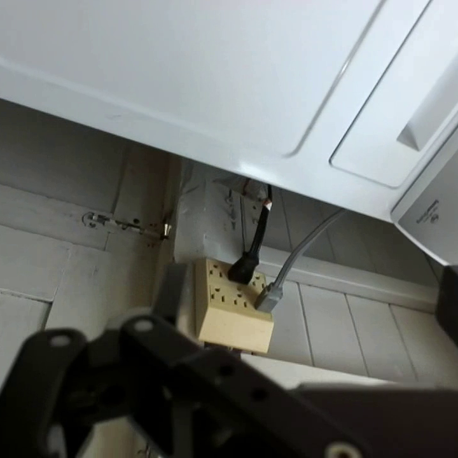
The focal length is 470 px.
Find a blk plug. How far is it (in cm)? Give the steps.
Pixel: (245, 268)
Endpoints: (236, 282), (250, 251)
Apparent size = √((250 - 236)² + (282 - 251)²) = 34 px
Actual size ≈ 4.2 cm
Distance from the camera = focal length · actual size / apparent size = 470 · 4.2 / 34 = 58.1 cm
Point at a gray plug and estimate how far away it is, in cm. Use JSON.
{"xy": [268, 298], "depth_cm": 52.6}
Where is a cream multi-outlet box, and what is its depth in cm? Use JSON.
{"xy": [235, 325], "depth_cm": 51.9}
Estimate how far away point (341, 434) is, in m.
0.073
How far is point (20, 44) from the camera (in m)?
0.425
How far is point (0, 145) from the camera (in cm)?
72.1
